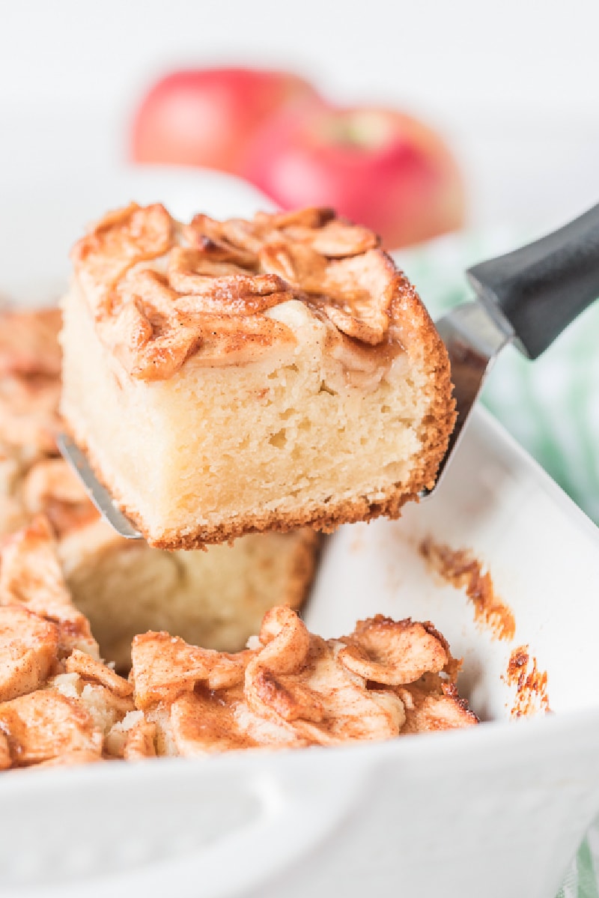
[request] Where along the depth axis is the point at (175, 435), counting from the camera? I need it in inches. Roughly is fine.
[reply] 12 in
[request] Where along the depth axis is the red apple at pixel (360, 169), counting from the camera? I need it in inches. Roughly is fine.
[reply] 23 in
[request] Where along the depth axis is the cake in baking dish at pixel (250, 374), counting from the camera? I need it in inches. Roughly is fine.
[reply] 12 in
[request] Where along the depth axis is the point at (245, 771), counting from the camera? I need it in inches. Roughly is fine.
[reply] 10 in
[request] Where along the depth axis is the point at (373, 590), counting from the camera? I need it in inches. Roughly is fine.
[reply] 15 in
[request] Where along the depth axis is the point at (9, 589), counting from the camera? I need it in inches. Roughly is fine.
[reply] 13 in
